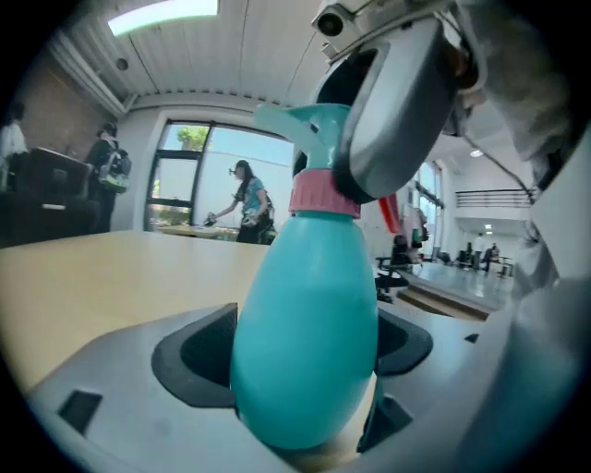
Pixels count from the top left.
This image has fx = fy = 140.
The real-world distance between point column 206, row 206 and point column 249, row 127 is approximately 1.58m.
Point column 288, row 189 sits 2.42m from the camera.
The range from the camera to point column 375, row 242 is 2.14m.
